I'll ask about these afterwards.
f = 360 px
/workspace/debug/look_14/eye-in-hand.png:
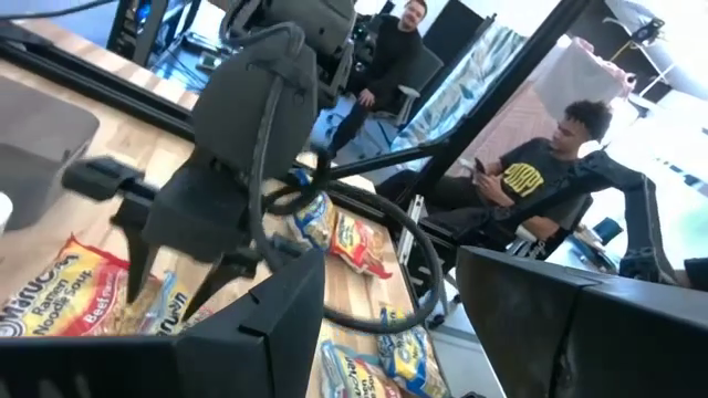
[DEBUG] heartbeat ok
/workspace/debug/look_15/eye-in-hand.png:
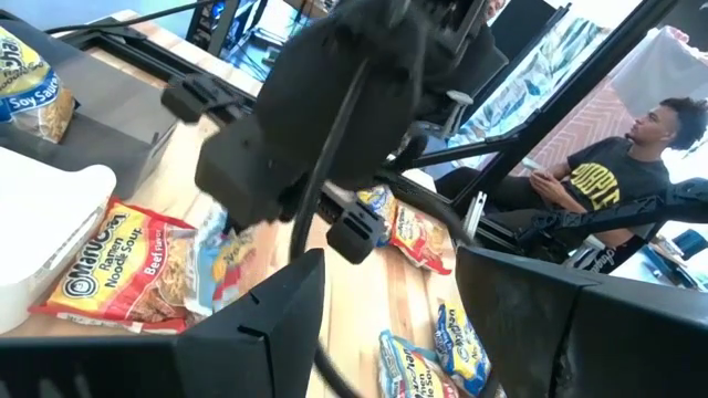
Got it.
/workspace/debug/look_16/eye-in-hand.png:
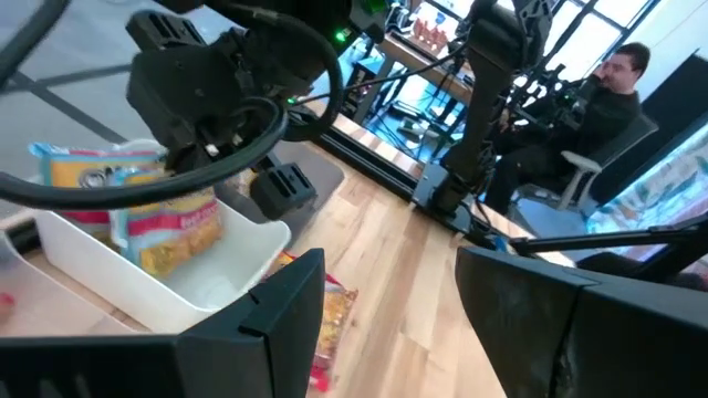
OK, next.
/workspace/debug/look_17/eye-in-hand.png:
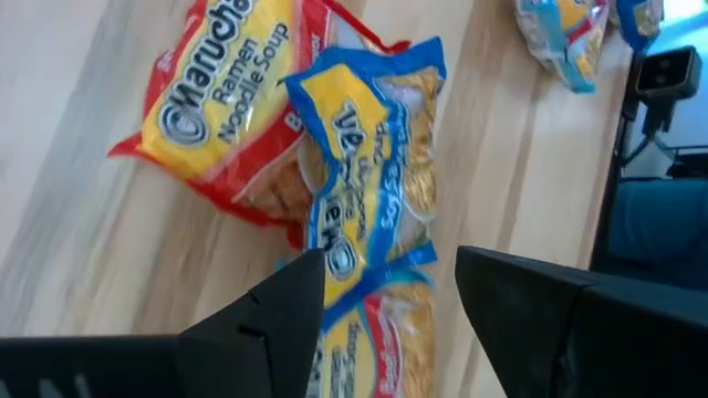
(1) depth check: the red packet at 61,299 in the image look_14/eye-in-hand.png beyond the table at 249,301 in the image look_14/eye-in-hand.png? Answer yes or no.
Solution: yes
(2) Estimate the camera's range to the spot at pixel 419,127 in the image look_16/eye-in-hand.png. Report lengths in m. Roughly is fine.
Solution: 3.16
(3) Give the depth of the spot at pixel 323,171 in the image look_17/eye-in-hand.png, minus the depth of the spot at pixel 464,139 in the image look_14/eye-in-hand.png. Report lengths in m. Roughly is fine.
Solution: -0.53
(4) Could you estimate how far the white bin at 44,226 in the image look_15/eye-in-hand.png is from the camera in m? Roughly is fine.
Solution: 0.26
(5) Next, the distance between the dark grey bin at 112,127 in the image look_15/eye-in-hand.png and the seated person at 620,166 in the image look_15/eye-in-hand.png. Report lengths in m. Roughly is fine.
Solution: 2.07
